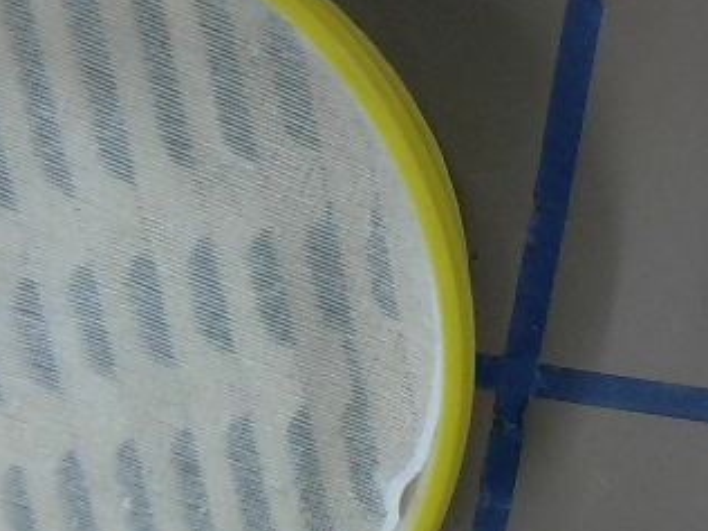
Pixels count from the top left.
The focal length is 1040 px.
Q1. What's the straight distance from the surface at (682, 25) over to the surface at (220, 420), in centimeters? A rough figure will do. Write numbers in words.
A1. Sixteen centimetres.

Q2. Please report the distance between the lens and the surface at (682, 25). Answer in centimeters. A rough figure will do. Write numbers in words.
A2. Twenty-seven centimetres.

Q3. Estimate the real-world distance between the surface at (263, 384) and the surface at (249, 75). Answer in centimeters. A rough figure will do. Write numbers in words.
A3. Eight centimetres.

Q4. how far away is the surface at (518, 514) from the camera in this shot
Answer in centimeters. A rough figure will do. Write numbers in words.
A4. Thirty centimetres.

Q5. How far does the surface at (312, 287) lie from the point of view of this shot, in centimeters? A rough figure will do. Write numbers in words.
A5. Twenty-seven centimetres.

